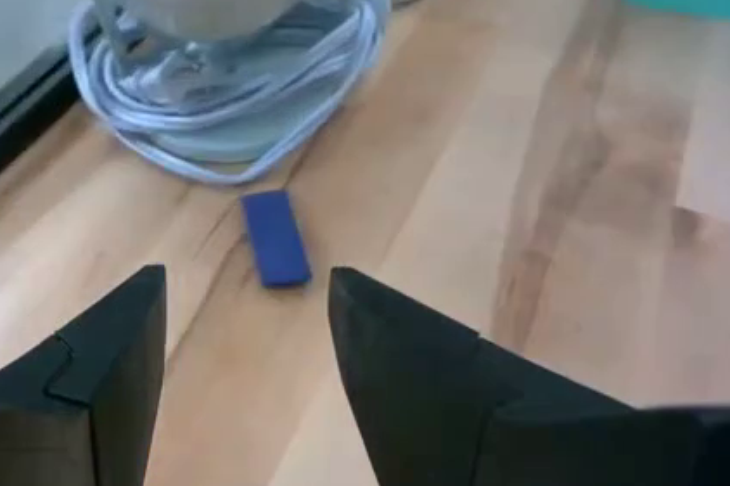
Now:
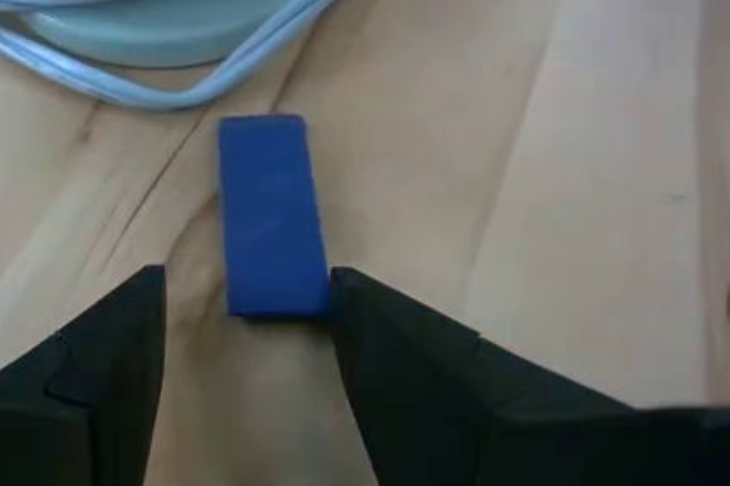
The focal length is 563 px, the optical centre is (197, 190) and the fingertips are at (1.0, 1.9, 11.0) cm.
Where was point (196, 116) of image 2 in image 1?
[241, 189]
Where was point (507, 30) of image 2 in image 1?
[419, 145]
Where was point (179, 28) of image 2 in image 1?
[234, 143]
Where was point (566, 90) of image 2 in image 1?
[446, 178]
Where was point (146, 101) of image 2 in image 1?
[216, 180]
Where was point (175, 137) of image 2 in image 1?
[231, 199]
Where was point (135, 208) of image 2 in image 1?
[208, 235]
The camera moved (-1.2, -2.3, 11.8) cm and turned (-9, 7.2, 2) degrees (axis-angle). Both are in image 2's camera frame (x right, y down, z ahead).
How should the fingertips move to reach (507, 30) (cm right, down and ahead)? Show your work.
Same point in image 1: (419, 145)
Lens distortion: small
With the camera's turn undone = (419, 145) rotated by (9, -7.2, -2) degrees = (342, 51)
Shift in x = 342 - 507 = -165 px
Pixels from centre = 342 - 197 = 145 px
Depth = (focal length * move right - pixels from centre * move ahead) / shift = (563 * (-1.2) - 145 * 11.8) / (-165) = (-675.6 - 1711) / (-165) = -2386.6 / (-165) = 14.5 cm
Right of the camera = (x - centre x) * depth / focal length = (507 - 197) * 14.5 / 563 = 8.0 cm
Down from the camera = (y - centre y) * depth / focal length = (30 - 190) * 14.5 / 563 = -4.1 cm
Offset = (right, down, depth) - fingertips = (8.0, -4.1, 14.5) - (1.0, 1.9, 11.0) = (7.0, -6.0, 3.5) cm
Is that point where the fingertips would close? no
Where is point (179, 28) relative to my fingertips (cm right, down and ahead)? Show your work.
Same point in image 1: (234, 143)
Lens distortion: small
With the camera's turn undone = (234, 143) rotated by (9, -7.2, -2) degrees = (160, 52)
Shift in y = 52 - 28 = 24 px
Pixels from centre = 52 - 190 = -138 px
Depth = (focal length * move down - pixels from centre * move ahead) / shift = (563 * (-2.3) - (-138) * 11.8) / 24 = (-1294.9 - (-1628.4)) / 24 = 333.5 / 24 = 13.9 cm
Right of the camera = (x - centre x) * depth / focal length = (179 - 197) * 13.9 / 563 = -0.4 cm
Down from the camera = (y - centre y) * depth / focal length = (28 - 190) * 13.9 / 563 = -4.0 cm
Offset = (right, down, depth) - fingertips = (-0.4, -4.0, 13.9) - (1.0, 1.9, 11.0) = (-1.4, -5.9, 2.9) cm
Is that point where the fingertips would close? no
